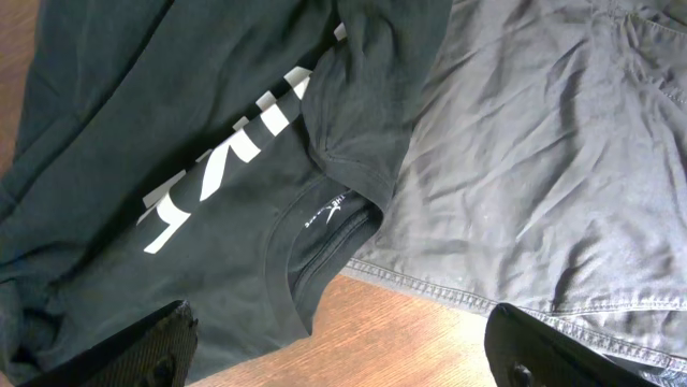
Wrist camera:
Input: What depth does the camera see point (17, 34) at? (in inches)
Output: About 11.7 in from the camera.
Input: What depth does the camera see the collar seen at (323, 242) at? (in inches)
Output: About 12.0 in from the camera.
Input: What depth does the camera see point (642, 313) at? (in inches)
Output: About 11.8 in from the camera.
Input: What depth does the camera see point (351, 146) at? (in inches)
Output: About 11.2 in from the camera.
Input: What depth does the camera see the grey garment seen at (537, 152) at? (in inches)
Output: About 11.7 in from the camera.
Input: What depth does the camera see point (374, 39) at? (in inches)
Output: About 10.5 in from the camera.
